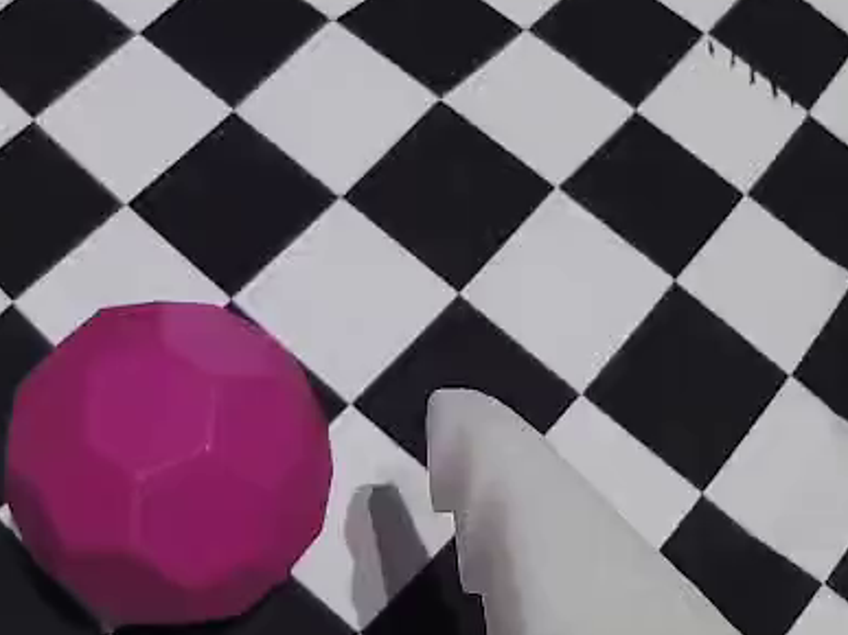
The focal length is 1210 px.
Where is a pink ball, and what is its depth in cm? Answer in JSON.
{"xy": [169, 465], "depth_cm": 10.7}
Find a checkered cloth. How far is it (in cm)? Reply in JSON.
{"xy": [555, 121], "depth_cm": 16.5}
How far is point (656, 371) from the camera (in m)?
0.14
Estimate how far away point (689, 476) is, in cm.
13.8
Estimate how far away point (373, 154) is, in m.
0.16
